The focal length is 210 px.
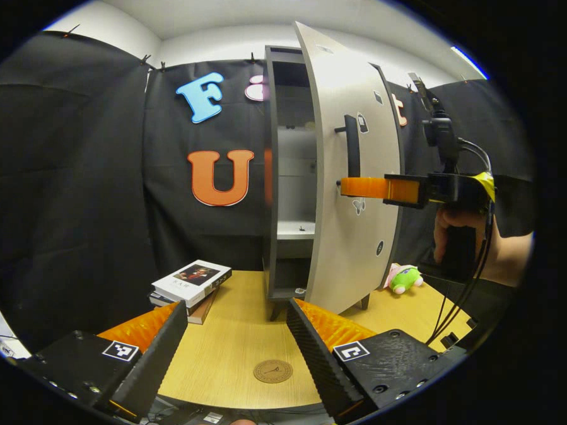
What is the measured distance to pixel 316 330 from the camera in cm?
10.4

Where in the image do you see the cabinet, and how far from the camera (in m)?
(290, 181), 0.763 m

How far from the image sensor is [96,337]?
1.85 inches

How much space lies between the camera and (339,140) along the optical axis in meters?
0.323

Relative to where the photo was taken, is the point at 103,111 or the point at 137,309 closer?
the point at 103,111

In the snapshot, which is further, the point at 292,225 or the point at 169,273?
the point at 169,273

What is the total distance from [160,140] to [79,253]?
0.689 m

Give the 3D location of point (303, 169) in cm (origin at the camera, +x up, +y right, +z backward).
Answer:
(18.8, 8.0, -76.4)

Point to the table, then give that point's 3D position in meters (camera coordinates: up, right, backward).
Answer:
[232,358], at (-0.423, -0.104, -0.375)

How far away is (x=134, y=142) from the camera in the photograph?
660mm

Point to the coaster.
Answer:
(273,371)

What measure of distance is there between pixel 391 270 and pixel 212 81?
1.316m

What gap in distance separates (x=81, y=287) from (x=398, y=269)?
1206mm

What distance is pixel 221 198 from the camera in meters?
0.907

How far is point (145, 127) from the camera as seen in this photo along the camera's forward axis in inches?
29.11

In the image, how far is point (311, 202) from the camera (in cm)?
78.6

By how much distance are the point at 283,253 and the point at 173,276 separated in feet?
1.427

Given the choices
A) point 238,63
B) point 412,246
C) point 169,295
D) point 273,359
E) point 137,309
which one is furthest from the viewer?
point 412,246

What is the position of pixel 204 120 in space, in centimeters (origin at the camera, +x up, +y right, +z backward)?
(51.6, -36.1, -83.6)

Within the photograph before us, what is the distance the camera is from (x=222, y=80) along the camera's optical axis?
812 mm
